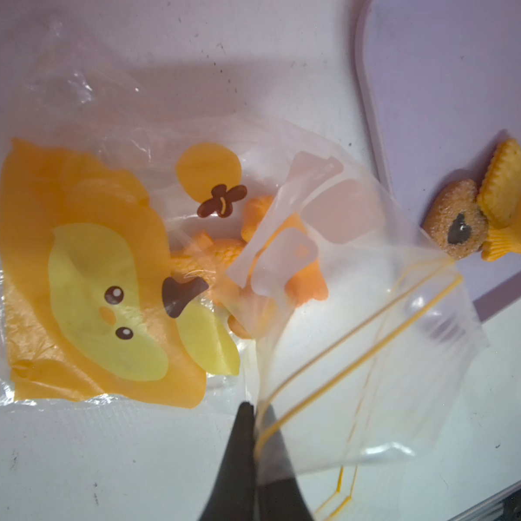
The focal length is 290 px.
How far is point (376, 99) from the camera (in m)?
0.162
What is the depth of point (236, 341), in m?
0.168
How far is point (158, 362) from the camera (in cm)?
14.1
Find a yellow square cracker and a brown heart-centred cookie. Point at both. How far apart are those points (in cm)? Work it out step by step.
Yellow square cracker: pixel (509, 169), depth ≈ 19.4 cm
Brown heart-centred cookie: pixel (455, 225), depth ≈ 19.6 cm
Offset in the image plane ≈ 5.0 cm
Depth offset = 19.6 − 19.4 = 0.2 cm
Distance = √(offset in the image plane² + depth offset²) = √(5.0² + 0.2²) = 5.0 cm
